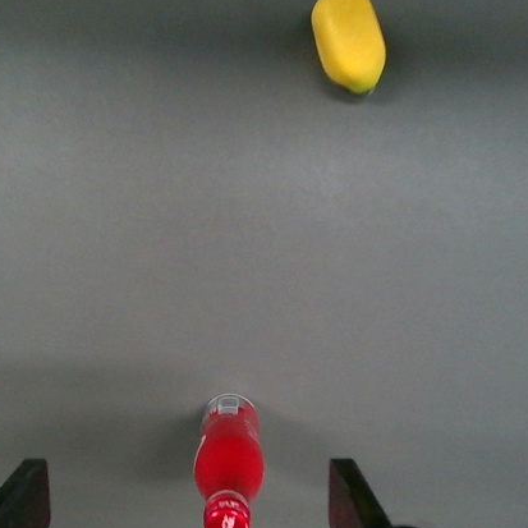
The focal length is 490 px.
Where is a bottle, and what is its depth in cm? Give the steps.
Pixel: (229, 468)
Opposite edges: (194, 471), (264, 471)
Size in pixels = 264 - 194 = 70 px
Physical size: about 5.0 cm
Distance from the camera = focal length * physical size / size in pixels = 490 * 5.0 / 70 = 35.0 cm
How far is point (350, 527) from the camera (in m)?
0.114
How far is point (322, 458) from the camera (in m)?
0.476
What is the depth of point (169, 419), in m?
0.475
